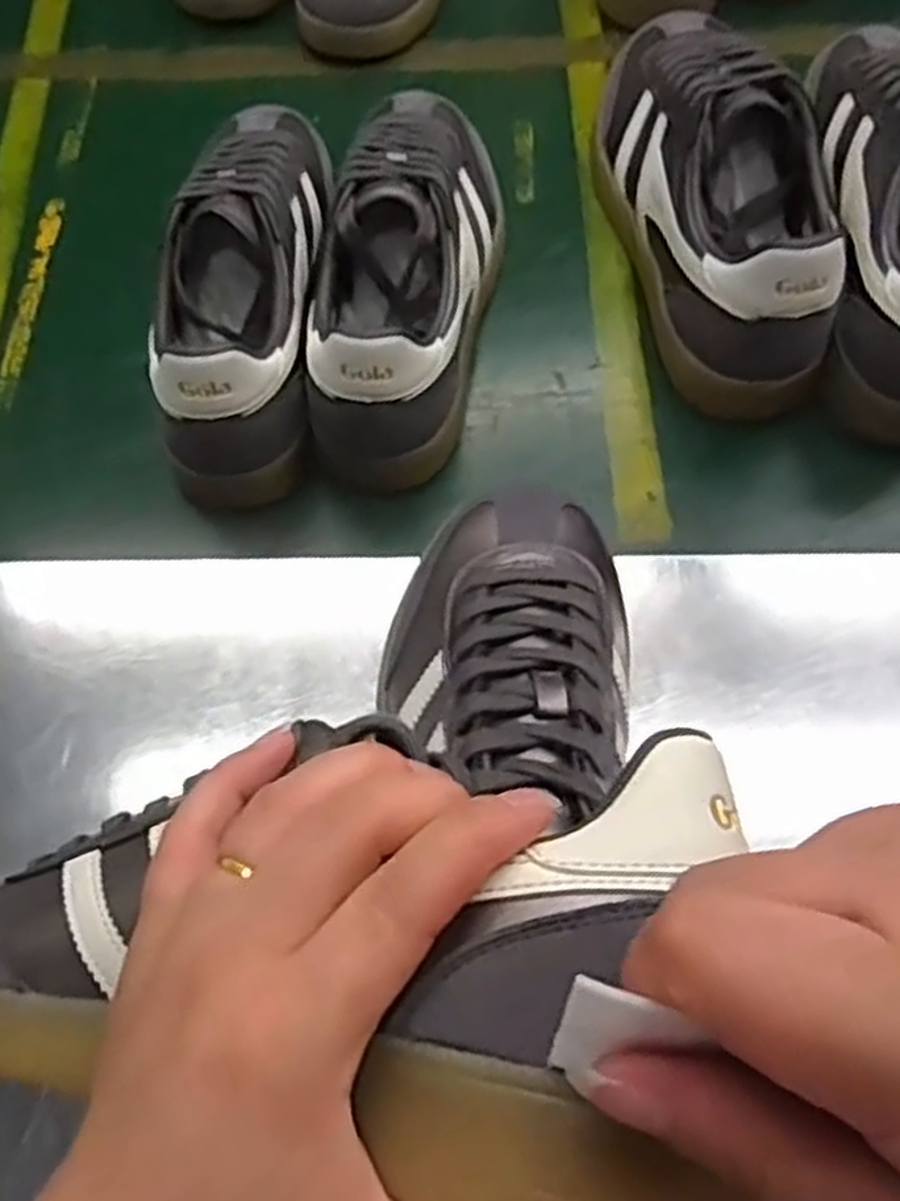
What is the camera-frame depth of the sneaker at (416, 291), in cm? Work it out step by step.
Edge pixels: (445, 97), (355, 488)
Physical size across the line of sight ≈ 20.2 cm
Size in pixels = √((445 − 355)² + (488 − 97)²) = 401 px
Focal length ≈ 960 px
Distance = focal length × physical size ÷ size in pixels = 960 × 20.2 ÷ 401 = 48.4 cm
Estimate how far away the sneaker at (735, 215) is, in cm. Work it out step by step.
Edge pixels: (665, 13), (766, 420)
Physical size across the line of sight ≈ 21.5 cm
Size in pixels = √((766 − 665)² + (420 − 13)²) = 419 px
Distance = focal length × physical size ÷ size in pixels = 960 × 21.5 ÷ 419 = 49.3 cm
